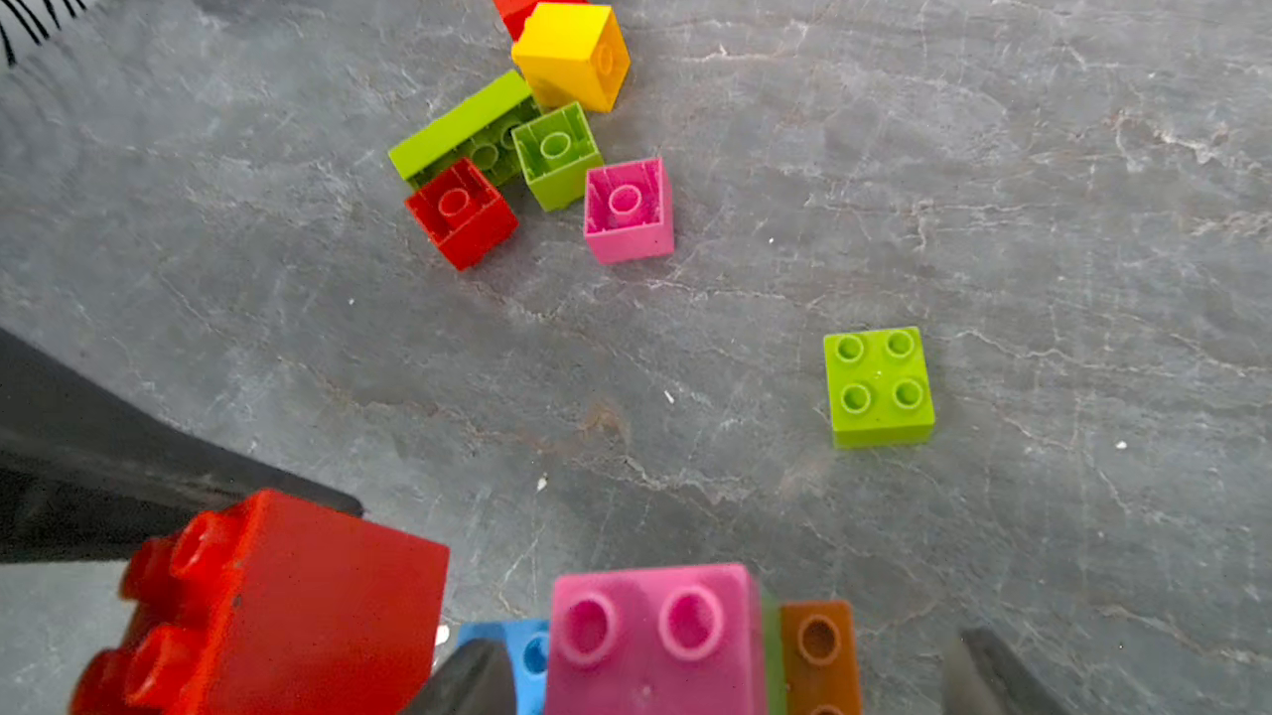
Can you estimate how wide the green brick located at (875, 364) actually is, in mm? Just the number. 31
please estimate depth for the orange brick located at (815, 625)
Give it in mm. Just the number. 122
what is distance of the green brick located at (875, 364) to the camera
Give it in mm. Just the number. 218
how far is the green brick located at (875, 364) from the orange brick located at (815, 625) in real life
Give it in mm. Just the number. 107
